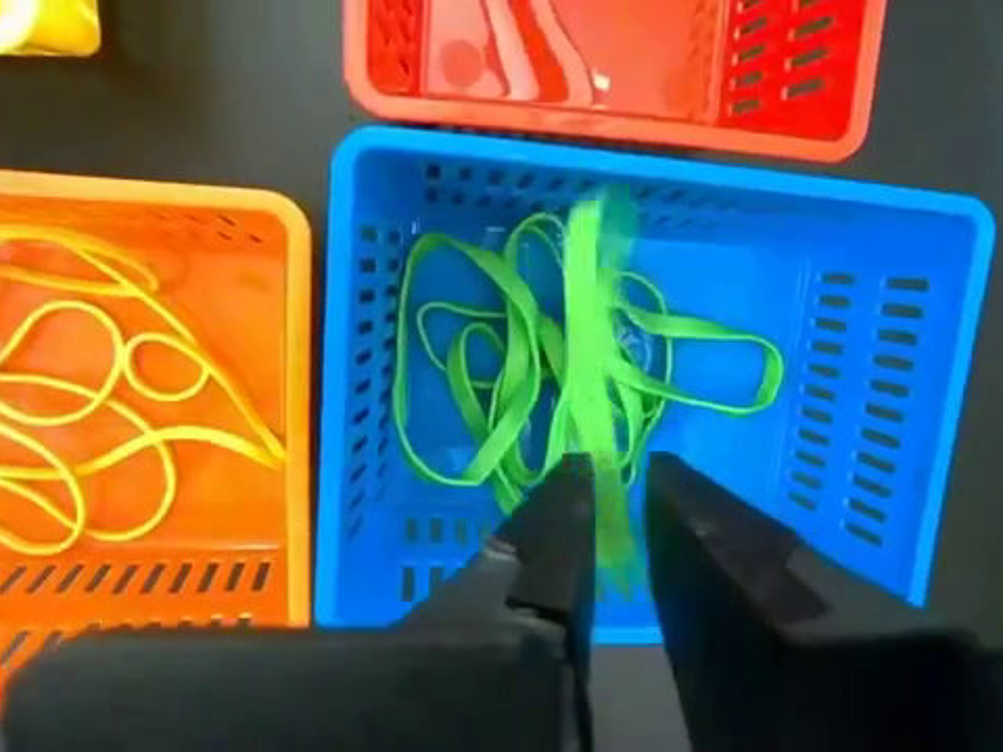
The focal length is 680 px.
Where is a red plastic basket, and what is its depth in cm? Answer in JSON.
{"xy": [705, 74], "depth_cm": 19.6}
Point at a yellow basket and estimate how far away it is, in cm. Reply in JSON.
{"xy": [9, 34], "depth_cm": 12.1}
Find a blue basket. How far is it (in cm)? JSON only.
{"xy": [834, 264], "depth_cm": 20.4}
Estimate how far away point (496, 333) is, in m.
0.20
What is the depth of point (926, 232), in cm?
17.0
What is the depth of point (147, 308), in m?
0.18
